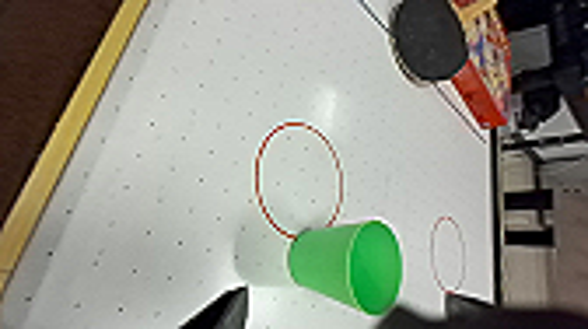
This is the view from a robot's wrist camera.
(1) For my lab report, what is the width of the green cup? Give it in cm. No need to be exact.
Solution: 6
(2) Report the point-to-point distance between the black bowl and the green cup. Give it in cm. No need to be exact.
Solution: 42
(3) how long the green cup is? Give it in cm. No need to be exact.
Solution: 10
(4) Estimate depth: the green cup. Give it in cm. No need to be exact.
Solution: 24
